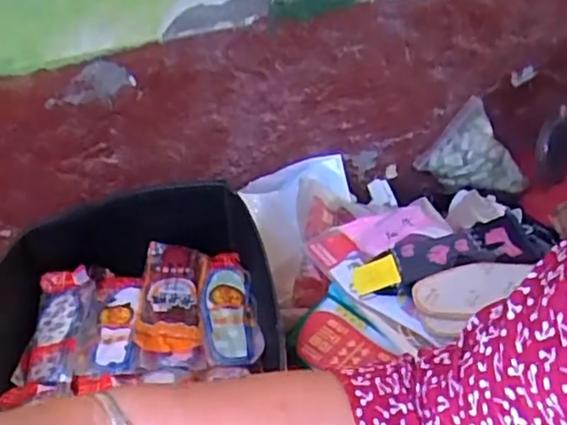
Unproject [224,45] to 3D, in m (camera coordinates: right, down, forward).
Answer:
(-0.104, -0.293, 1.117)

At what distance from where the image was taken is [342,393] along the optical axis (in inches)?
13.85

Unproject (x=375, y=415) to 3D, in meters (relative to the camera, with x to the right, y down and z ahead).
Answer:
(0.049, 0.109, 0.343)

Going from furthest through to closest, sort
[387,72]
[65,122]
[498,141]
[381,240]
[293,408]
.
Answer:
1. [498,141]
2. [387,72]
3. [65,122]
4. [381,240]
5. [293,408]

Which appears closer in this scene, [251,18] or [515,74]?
[251,18]

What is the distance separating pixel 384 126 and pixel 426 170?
0.590 feet

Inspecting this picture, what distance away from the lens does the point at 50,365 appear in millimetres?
806

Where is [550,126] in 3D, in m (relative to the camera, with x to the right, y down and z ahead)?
(0.672, -0.215, 1.614)

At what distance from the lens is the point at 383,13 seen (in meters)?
1.230

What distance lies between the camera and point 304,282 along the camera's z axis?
40.85 inches

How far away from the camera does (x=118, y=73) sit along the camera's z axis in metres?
1.045

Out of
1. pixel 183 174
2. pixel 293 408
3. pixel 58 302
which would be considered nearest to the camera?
pixel 293 408

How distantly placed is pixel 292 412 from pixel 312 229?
747 mm

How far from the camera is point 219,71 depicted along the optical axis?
1.139 meters

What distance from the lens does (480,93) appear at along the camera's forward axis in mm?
1474

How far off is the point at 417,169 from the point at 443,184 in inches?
2.72

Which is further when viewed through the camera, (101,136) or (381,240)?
(101,136)

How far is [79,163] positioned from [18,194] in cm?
10.9

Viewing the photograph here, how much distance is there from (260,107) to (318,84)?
0.425 ft

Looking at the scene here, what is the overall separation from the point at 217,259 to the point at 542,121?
1033 mm

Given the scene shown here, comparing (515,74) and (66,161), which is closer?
(66,161)

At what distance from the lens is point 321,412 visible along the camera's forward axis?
33.7 centimetres

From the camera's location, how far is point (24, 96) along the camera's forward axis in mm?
991
